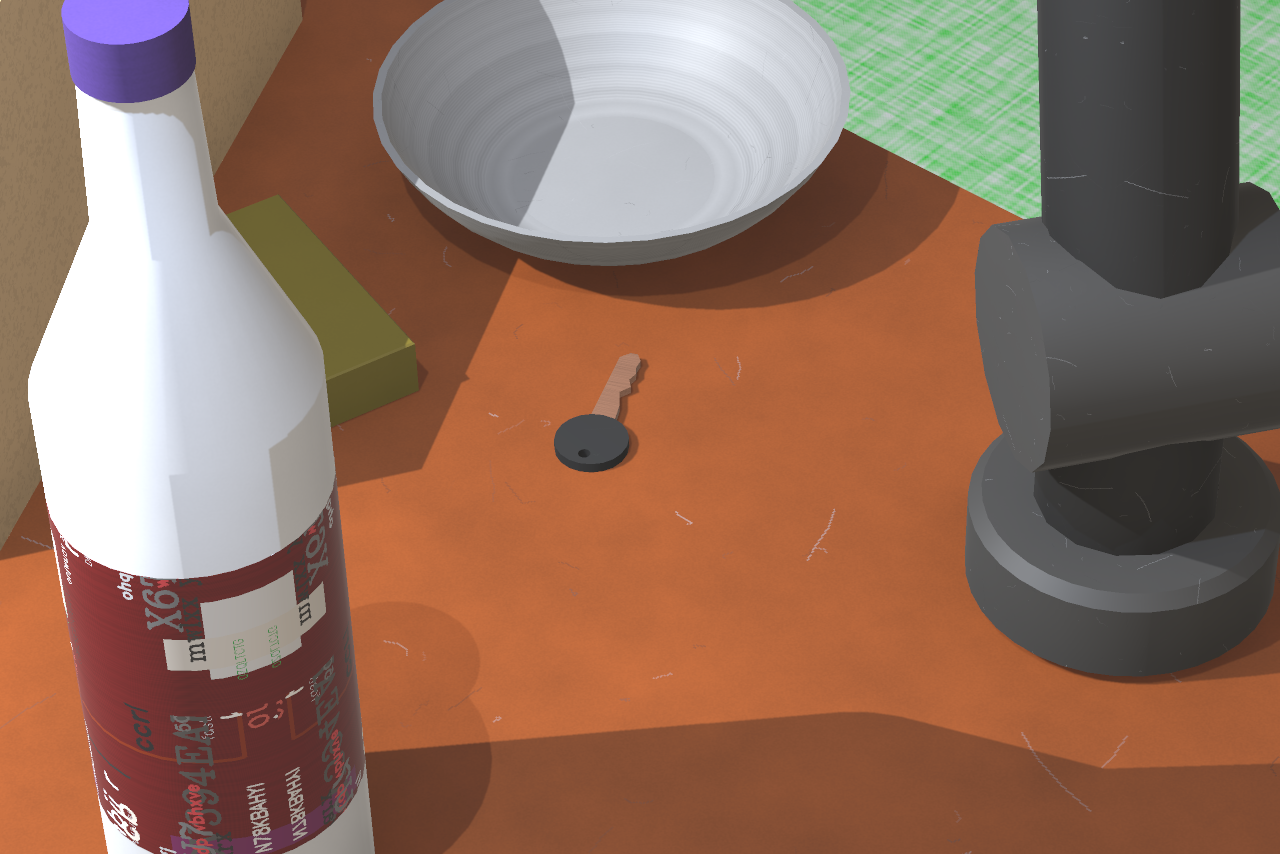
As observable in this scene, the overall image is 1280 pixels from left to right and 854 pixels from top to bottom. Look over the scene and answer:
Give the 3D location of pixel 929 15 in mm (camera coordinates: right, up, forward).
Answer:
(215, 306, 2758)

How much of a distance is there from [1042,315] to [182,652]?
0.26 m

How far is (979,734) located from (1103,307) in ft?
0.46

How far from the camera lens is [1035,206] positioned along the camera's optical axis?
258.6 cm

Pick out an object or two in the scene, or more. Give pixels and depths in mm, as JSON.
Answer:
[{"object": "bottle", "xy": [192, 486], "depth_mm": 927}]

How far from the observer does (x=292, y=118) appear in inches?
52.76

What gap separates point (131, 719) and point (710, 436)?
28.0 cm

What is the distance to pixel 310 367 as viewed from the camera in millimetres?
944

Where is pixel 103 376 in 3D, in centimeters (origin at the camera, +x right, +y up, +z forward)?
(-13.3, 1.3, 91.8)

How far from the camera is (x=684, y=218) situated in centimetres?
128.6

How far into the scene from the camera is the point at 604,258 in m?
1.23

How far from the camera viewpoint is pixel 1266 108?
2.67 m

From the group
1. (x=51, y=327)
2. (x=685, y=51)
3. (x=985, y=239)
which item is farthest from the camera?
(x=685, y=51)

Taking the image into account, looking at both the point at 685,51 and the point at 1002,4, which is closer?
the point at 685,51

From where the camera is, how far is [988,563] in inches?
44.21

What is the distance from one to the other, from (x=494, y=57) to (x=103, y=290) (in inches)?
17.21

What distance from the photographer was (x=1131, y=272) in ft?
3.44

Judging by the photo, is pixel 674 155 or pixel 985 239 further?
pixel 674 155
